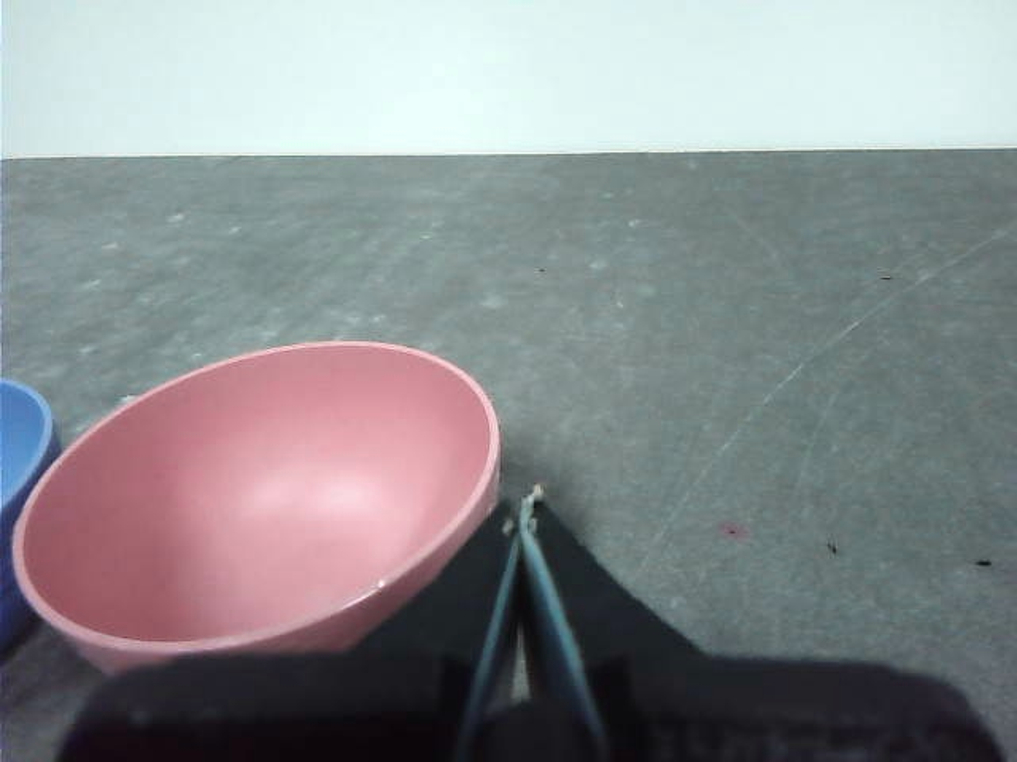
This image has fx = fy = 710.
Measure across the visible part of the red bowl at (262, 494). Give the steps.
Physical span ≈ 14.5 cm
Edges: (16, 525), (499, 479)
Apparent span = √((499 - 16)² + (525 - 479)²) = 485 px
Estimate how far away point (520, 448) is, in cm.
34.9
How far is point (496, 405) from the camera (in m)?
0.380
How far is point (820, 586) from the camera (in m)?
0.266
